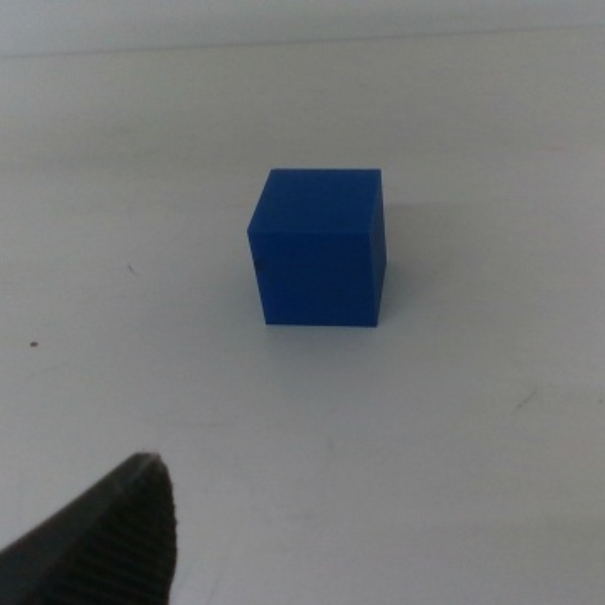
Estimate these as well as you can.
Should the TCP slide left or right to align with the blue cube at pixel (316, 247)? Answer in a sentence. In the photo, the blue cube at pixel (316, 247) is found to the left of the gripper.
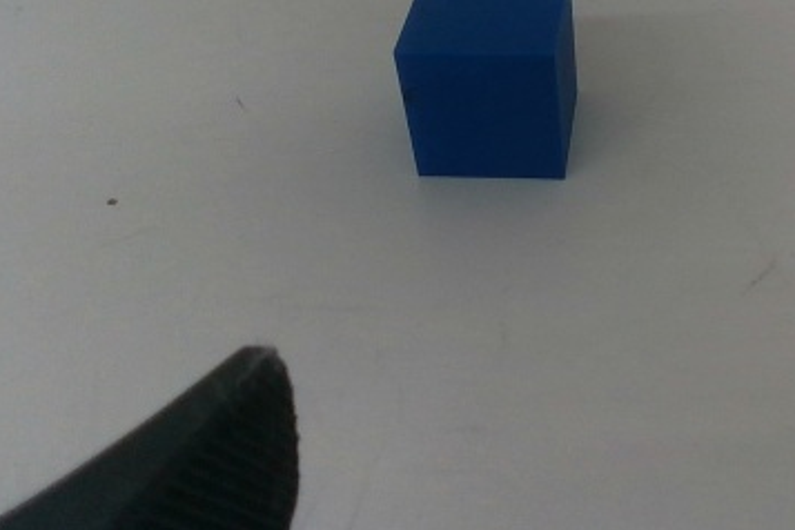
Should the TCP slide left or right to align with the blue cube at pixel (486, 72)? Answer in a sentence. In the photo, the blue cube at pixel (486, 72) is found to the left of the gripper.
